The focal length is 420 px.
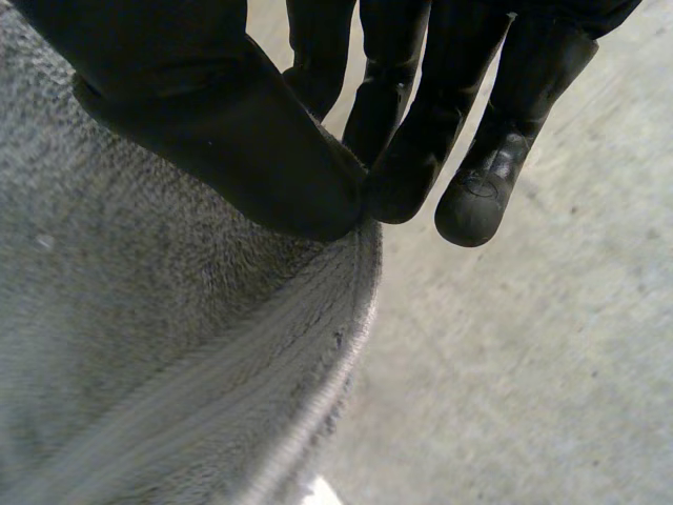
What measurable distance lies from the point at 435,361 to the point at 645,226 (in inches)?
14.32

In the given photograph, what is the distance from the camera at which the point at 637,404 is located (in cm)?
59.7

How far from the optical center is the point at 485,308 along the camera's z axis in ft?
2.139

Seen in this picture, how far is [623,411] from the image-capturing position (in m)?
0.602

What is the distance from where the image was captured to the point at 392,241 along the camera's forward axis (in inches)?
27.14

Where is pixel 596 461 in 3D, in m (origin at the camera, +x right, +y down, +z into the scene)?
(0.395, 0.317, 0.613)

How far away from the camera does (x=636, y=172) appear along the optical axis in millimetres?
591

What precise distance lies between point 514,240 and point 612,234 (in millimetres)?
134

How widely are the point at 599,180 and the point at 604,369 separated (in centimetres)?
28.0

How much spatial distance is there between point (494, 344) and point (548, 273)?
137 millimetres

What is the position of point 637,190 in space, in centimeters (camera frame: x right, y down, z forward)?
(43.9, -8.4, 59.1)

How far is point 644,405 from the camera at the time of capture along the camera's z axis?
1.951 ft

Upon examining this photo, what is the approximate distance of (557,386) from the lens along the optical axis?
2.053 ft

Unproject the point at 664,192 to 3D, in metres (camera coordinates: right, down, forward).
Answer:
(0.470, -0.081, 0.582)

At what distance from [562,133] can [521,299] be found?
0.258 metres

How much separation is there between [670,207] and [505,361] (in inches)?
12.58

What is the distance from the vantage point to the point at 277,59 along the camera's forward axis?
73.8cm

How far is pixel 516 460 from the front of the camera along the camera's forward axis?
644mm
